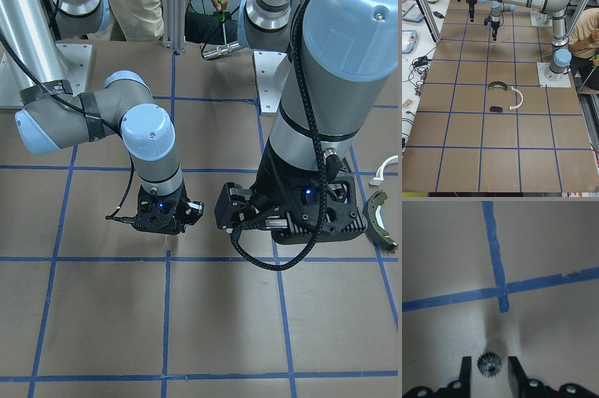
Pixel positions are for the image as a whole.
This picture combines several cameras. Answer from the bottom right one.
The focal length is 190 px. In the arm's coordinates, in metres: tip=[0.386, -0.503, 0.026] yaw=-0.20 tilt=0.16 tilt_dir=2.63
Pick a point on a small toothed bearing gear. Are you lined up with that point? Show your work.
Small toothed bearing gear: at (489, 366)
Where the gripper would land: (492, 355)
Gap right in the image ≈ -0.003 m
Gap up in the image ≈ -0.011 m
Image right, in the arm's axes = (cos(yaw), sin(yaw)) = (cos(-0.20), sin(-0.20)) = (0.980, -0.199)
Image up, in the arm's axes = (-sin(yaw), cos(yaw)) = (0.199, 0.980)
Move = gap right × image right + gap up × image up = -0.003 × (0.980, -0.199) + (-0.011) × (0.199, 0.980) = (-0.005, -0.010) m
New position = tip + move = (0.386, -0.503) + (-0.005, -0.010) = (0.381, -0.513) m
Distance to move = √((-0.005)² + (-0.010)²) = 0.011 m
Lined up (within 0.02 m)? 0.011 < 0.02, so yes
